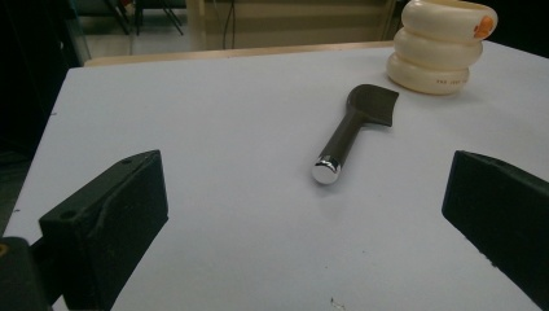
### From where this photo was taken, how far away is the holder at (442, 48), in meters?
That's 0.322 meters.

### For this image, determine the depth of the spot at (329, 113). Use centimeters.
Maybe 29.8 centimeters.

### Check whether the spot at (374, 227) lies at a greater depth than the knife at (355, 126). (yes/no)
No

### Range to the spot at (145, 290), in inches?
That's 5.3 inches.

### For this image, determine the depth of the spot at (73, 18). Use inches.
45.5 inches, roughly.

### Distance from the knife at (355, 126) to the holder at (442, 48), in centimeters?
It comes to 17.2 centimeters.

